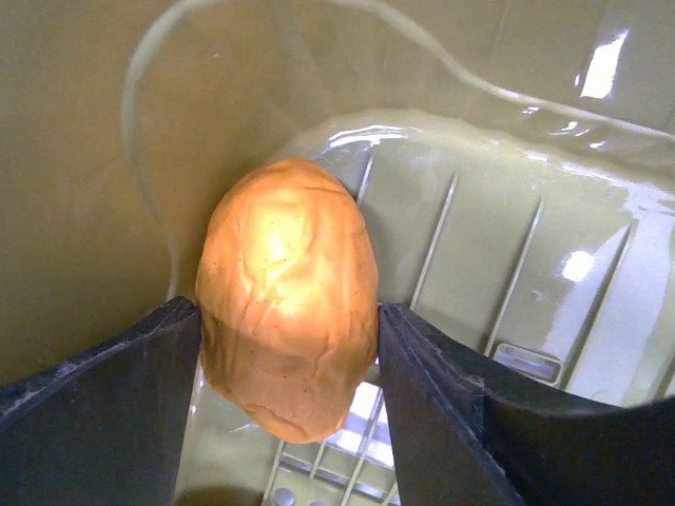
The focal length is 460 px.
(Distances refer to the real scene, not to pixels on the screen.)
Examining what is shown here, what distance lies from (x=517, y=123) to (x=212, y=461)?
179mm

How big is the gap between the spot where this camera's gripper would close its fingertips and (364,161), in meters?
0.06

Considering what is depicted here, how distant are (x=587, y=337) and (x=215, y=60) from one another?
0.16 meters

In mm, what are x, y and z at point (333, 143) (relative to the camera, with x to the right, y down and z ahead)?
(-2, -42, 174)

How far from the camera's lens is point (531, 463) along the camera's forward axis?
0.156 ft

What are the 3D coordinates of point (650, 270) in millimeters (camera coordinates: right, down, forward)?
(112, 6, 173)

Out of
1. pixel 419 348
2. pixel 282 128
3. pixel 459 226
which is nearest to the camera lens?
pixel 419 348

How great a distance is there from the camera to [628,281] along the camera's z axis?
0.17 m

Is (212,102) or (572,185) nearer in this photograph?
(212,102)

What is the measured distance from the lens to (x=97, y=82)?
0.08 metres

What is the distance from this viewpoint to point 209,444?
0.19m

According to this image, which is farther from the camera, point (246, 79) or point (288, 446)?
point (288, 446)

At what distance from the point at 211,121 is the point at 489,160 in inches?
4.10

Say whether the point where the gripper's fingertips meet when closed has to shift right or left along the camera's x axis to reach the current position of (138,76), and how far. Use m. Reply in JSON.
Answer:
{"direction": "left", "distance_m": 0.022}

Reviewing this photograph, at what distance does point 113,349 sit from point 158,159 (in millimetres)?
45

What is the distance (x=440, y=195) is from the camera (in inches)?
6.86

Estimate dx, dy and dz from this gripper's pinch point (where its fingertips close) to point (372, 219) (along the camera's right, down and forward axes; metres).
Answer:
(0.029, -0.030, 0.029)

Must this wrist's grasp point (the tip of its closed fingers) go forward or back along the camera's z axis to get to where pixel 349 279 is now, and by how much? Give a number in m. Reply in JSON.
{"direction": "back", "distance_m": 0.027}

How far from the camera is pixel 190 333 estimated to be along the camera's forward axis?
0.10 m

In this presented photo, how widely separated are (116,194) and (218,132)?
1.37 inches

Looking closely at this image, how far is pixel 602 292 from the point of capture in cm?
17.5

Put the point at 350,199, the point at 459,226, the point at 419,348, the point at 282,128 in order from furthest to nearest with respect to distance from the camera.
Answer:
the point at 459,226 > the point at 282,128 > the point at 350,199 > the point at 419,348

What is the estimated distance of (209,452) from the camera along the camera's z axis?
19.4 centimetres

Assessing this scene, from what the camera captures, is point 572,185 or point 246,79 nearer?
point 246,79

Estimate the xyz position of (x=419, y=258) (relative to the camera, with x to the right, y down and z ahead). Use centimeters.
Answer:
(3.1, 0.2, 17.8)

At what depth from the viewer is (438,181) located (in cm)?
17.4
